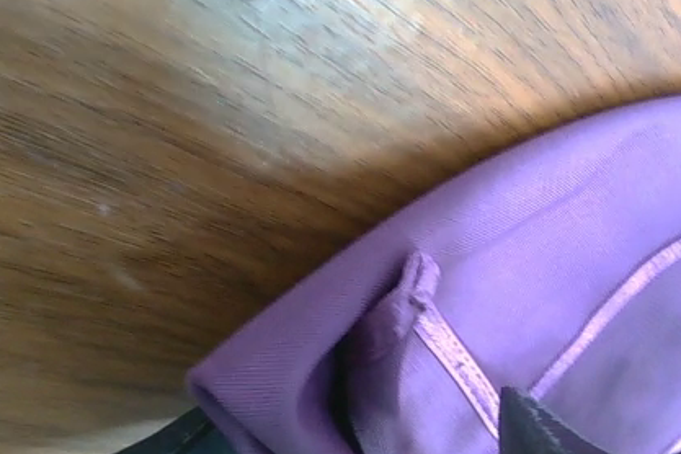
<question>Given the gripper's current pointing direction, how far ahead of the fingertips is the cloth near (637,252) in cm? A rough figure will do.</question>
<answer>6</answer>
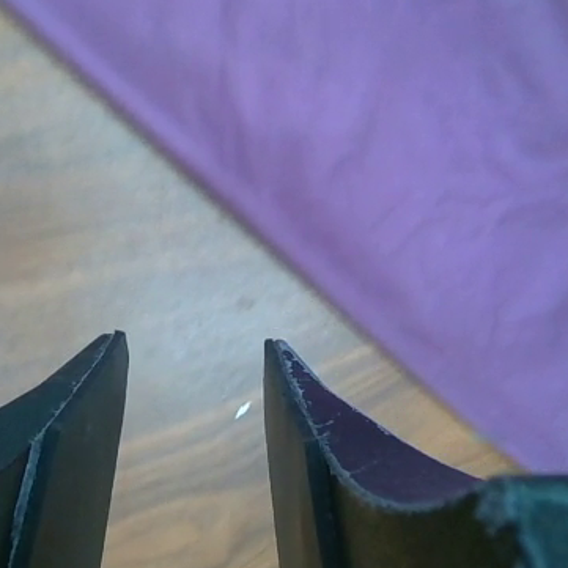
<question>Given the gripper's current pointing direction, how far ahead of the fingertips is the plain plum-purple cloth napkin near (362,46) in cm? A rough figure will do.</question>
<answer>20</answer>
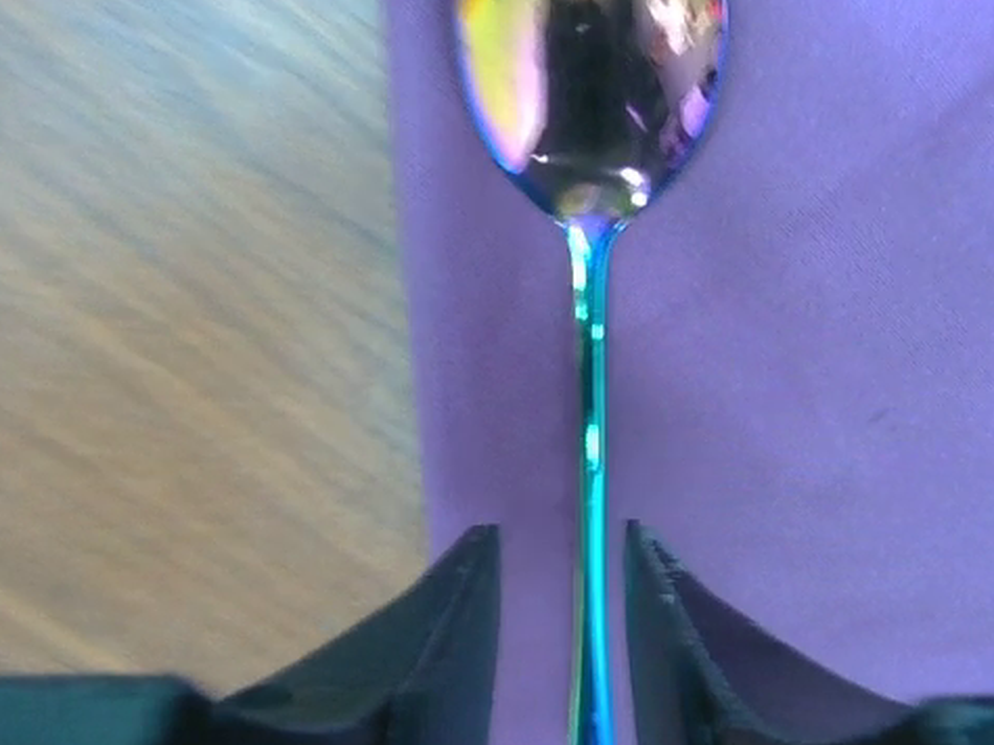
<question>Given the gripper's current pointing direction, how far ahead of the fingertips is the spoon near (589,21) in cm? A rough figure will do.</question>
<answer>4</answer>
